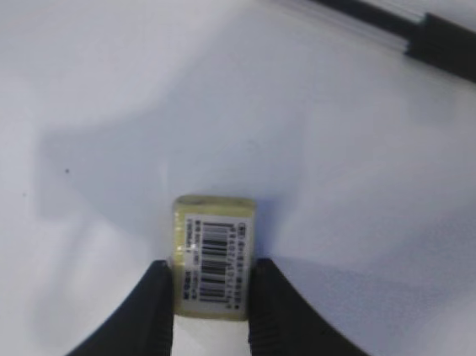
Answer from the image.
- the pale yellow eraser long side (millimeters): 33
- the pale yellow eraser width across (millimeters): 21
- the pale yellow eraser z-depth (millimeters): 108
